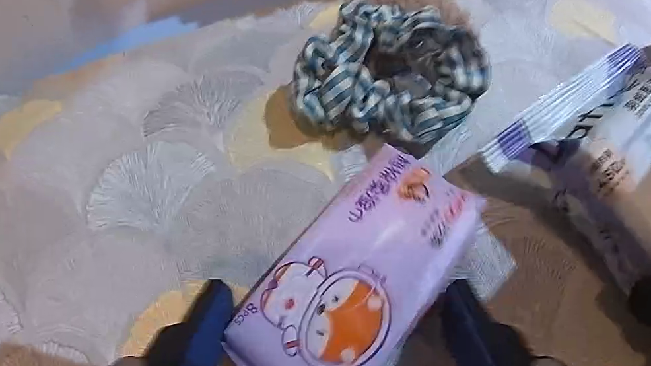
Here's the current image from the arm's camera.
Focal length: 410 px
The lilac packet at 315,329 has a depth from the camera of 0.09 meters.
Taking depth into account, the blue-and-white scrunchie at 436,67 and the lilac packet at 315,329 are 0.10 meters apart.
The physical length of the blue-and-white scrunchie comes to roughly 0.07 meters.
